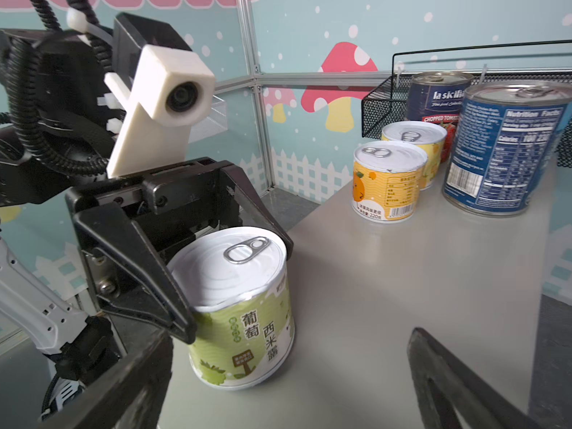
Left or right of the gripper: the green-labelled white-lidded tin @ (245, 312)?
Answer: Left
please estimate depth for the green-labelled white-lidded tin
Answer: 122 millimeters
